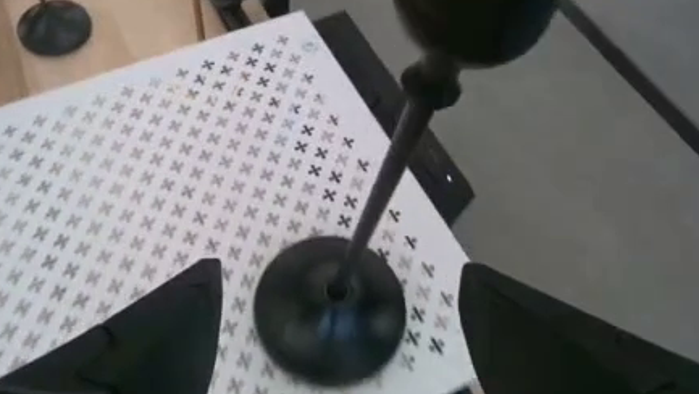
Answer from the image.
From the viewpoint of this photo, the spot at pixel (504,139) is 1.58 meters away.
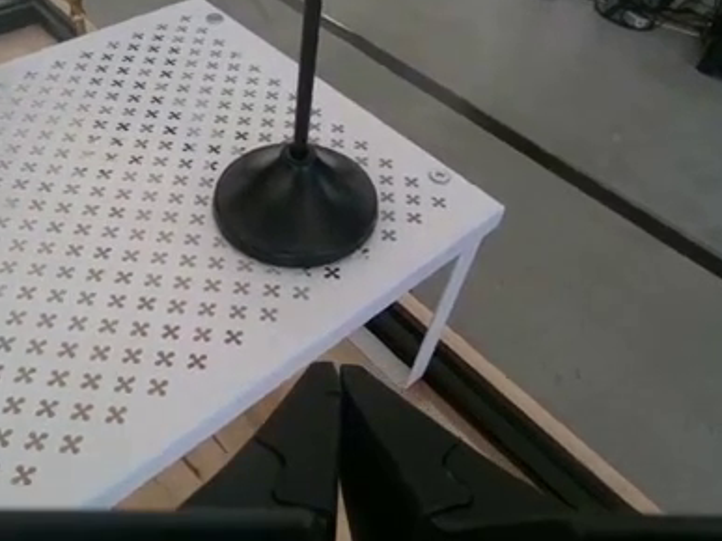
From the viewpoint of this photo, the spot at pixel (27,500) is 0.16 meters away.
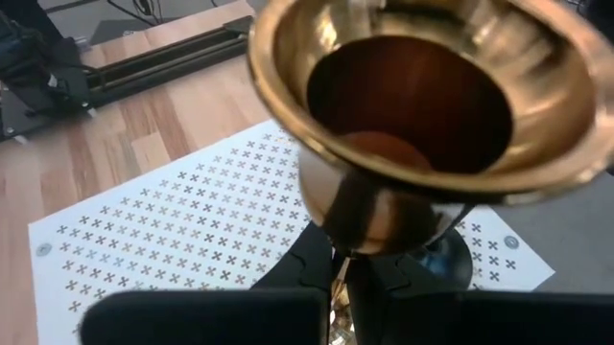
From the viewpoint of this photo, the spot at pixel (218,173) is 0.26 meters away.
